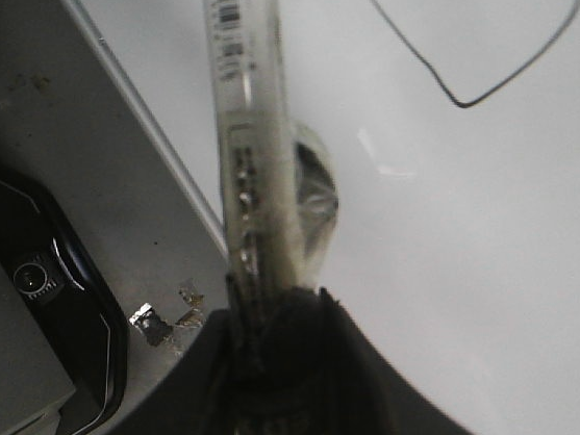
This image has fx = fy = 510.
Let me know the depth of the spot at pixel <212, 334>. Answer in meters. ~0.098 meters
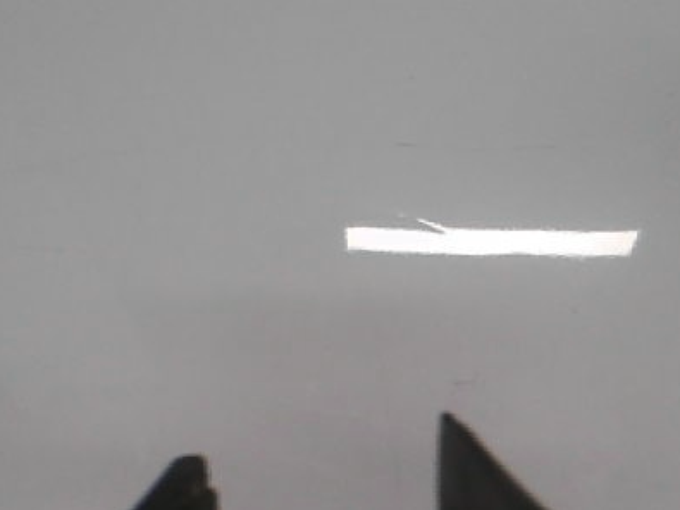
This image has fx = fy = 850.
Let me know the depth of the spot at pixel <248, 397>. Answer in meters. ~0.360 meters
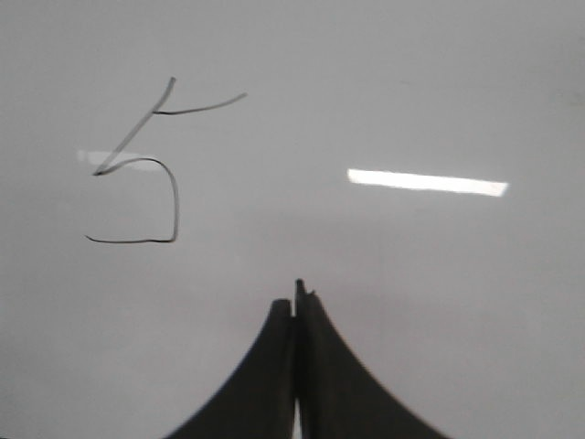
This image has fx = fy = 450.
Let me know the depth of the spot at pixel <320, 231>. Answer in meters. ~0.358 meters
